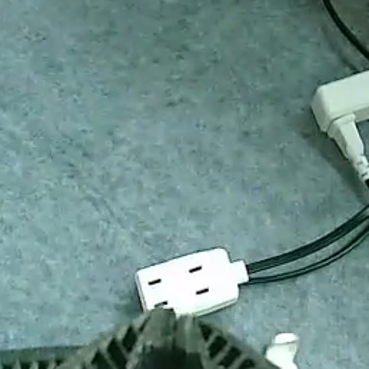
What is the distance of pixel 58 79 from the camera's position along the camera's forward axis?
39.9 centimetres

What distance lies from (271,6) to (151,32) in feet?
0.27

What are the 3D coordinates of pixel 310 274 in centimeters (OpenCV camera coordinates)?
(7.1, 5.0, 35.8)

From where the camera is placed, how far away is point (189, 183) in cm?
37.6

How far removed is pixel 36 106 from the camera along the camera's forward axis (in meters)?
0.39

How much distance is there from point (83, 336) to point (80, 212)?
6.9 cm

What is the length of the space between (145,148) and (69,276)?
0.09 meters

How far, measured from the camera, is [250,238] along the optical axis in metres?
0.36

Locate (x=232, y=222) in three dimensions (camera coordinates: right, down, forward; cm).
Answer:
(2.7, 2.2, 36.8)

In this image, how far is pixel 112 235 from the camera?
362 mm

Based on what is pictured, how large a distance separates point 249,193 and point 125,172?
7.3 centimetres

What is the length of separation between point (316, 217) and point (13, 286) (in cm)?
17.2

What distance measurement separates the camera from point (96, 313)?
1.131 ft

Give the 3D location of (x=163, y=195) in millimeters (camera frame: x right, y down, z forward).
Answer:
(-12, 6, 372)

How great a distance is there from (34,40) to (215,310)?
0.20 meters

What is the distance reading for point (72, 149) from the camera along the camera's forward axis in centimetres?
38.1

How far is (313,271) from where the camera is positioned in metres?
0.36

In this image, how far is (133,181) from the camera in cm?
37.5
